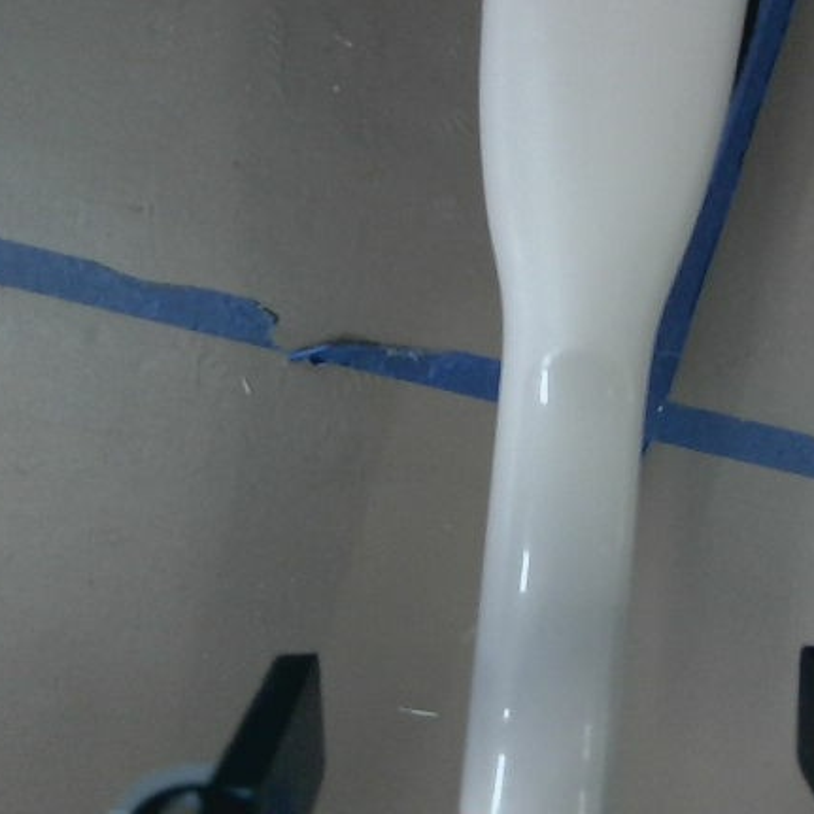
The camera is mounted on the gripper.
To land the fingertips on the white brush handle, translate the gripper 0 cm right, 11 cm up and 3 cm back.
